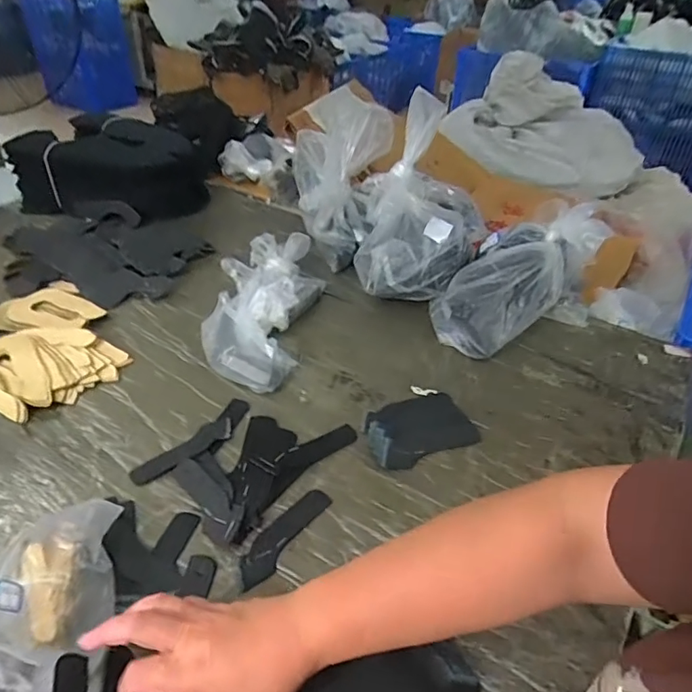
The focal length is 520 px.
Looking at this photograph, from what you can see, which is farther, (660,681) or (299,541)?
(299,541)

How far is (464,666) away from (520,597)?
3.66 inches

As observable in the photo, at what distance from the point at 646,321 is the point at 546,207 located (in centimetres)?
25.1

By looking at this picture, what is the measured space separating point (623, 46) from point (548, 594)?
8.399ft

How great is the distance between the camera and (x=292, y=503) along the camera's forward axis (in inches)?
21.17

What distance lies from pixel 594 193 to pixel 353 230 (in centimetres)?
75.6

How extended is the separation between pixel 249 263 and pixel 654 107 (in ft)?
7.256

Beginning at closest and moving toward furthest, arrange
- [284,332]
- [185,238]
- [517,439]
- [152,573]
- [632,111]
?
1. [152,573]
2. [517,439]
3. [284,332]
4. [185,238]
5. [632,111]

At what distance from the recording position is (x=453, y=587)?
0.357m

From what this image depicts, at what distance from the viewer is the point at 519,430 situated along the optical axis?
0.618 m

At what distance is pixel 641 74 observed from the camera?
7.235 feet

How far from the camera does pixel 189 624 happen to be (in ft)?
1.208

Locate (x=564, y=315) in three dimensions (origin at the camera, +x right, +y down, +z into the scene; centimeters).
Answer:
(32.9, -4.5, 78.4)

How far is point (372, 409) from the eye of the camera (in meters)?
0.648

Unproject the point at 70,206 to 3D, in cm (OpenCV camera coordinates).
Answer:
(-52.6, -26.7, 99.2)

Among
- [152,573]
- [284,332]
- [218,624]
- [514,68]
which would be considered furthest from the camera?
[514,68]

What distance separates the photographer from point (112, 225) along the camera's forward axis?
93.4cm

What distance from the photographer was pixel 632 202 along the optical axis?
130.5 cm

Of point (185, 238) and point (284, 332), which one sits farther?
point (185, 238)

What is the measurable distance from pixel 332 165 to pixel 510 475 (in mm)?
510

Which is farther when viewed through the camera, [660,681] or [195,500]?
[195,500]

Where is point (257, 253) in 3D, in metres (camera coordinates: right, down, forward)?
(-0.144, -0.150, 0.847)

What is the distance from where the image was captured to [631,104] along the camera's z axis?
2275 millimetres
